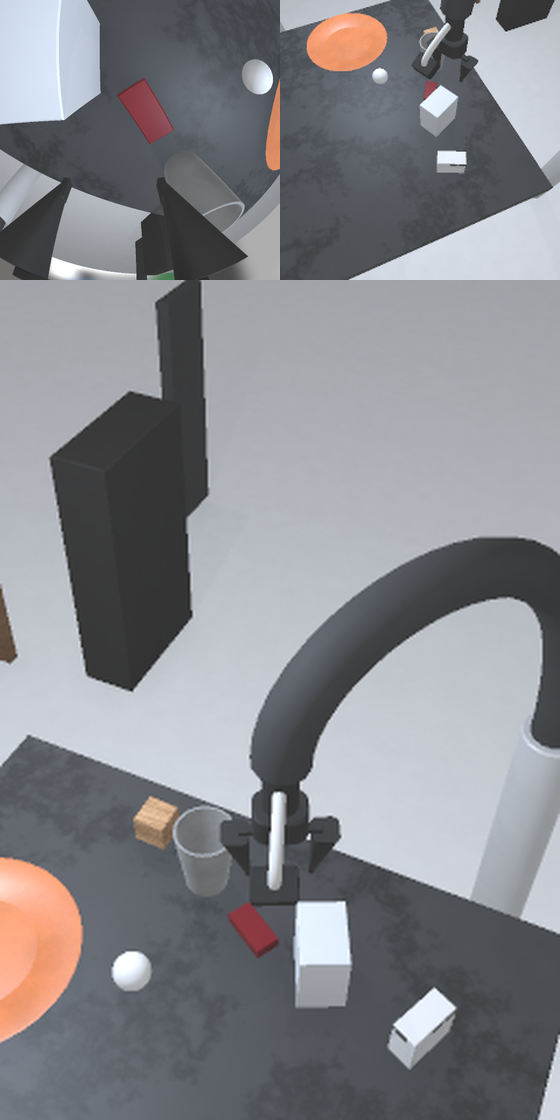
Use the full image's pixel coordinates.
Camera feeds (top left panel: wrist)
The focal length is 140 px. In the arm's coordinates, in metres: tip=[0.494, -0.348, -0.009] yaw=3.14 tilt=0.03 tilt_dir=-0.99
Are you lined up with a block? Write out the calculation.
Block: pixel (146, 110)
Going straight down, the gripper lands at: (117, 142)
Gap right in the picture ≈ 0.029 m
Gap up in the picture ≈ 0.042 m
Picture right, in the arm's axes = (cos(yaw), sin(yaw)) = (cos(3.14), sin(3.14)) = (-1.000, 0.002)
Picture up, in the arm's axes = (-sin(yaw), cos(yaw)) = (-0.002, -1.000)
Move = gap right × picture right + gap up × picture up = 0.029 × (-1.000, 0.002) + 0.042 × (-0.002, -1.000) = (-0.029, -0.042) m
New position = tip + move = (0.494, -0.348) + (-0.029, -0.042) = (0.465, -0.390) m
Length of the move = √((-0.029)² + (-0.042)²) = 0.051 m
Lined up (within 0.02 m)? 0.051 ≥ 0.02, so no
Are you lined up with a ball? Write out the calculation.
Ball: pixel (257, 76)
Going straight down, the gripper lands at: (117, 142)
Gap right in the picture ≈ 0.151 m
Gap up in the picture ≈ 0.093 m
Picture right, in the arm's axes = (cos(yaw), sin(yaw)) = (cos(3.14), sin(3.14)) = (-1.000, 0.002)
Picture up, in the arm's axes = (-sin(yaw), cos(yaw)) = (-0.002, -1.000)
Move = gap right × picture right + gap up × picture up = 0.151 × (-1.000, 0.002) + 0.093 × (-0.002, -1.000) = (-0.151, -0.093) m
New position = tip + move = (0.494, -0.348) + (-0.151, -0.093) = (0.343, -0.441) m
Length of the move = √((-0.151)² + (-0.093)²) = 0.177 m
Lined up (within 0.02 m)? 0.177 ≥ 0.02, so no
